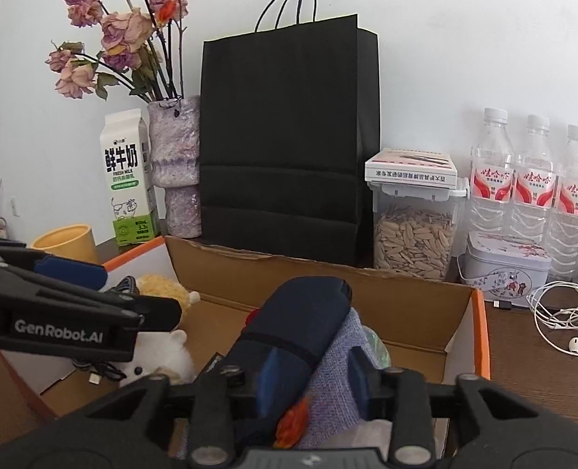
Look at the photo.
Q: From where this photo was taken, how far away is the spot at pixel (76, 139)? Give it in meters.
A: 0.853 metres
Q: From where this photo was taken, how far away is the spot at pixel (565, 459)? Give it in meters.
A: 0.037 metres
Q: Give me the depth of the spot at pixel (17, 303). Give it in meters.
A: 0.089 metres
